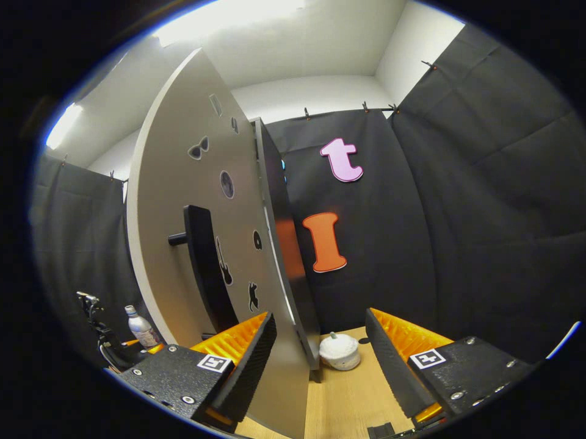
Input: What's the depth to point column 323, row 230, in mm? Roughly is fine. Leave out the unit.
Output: 824
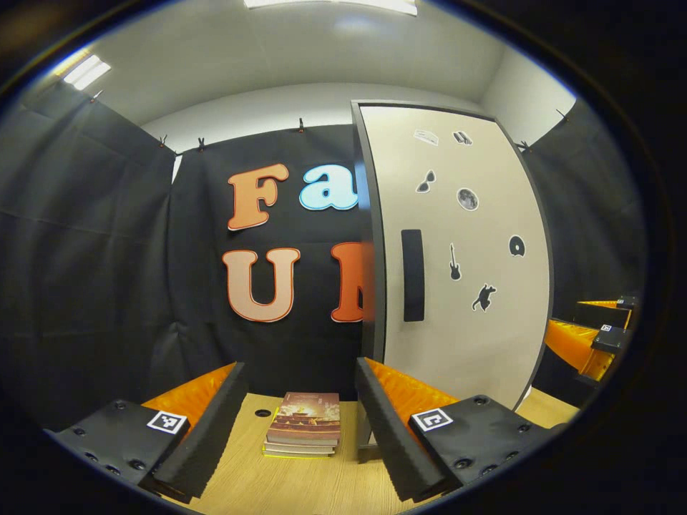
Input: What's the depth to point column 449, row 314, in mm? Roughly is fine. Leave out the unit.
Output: 341
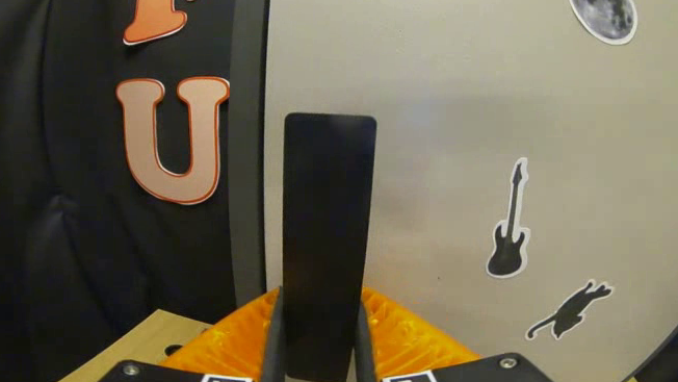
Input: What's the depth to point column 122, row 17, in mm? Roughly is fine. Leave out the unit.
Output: 619
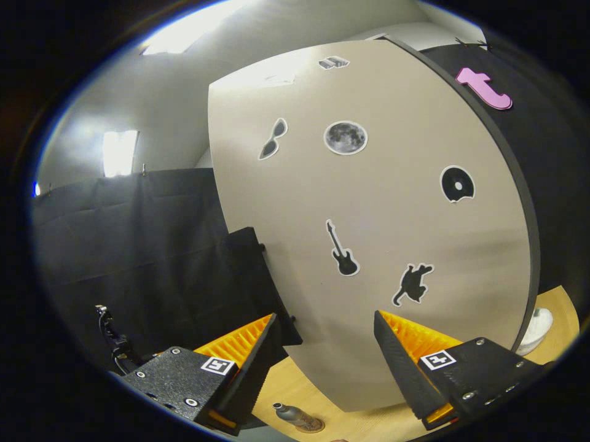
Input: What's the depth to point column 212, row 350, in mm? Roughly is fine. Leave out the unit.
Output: 84
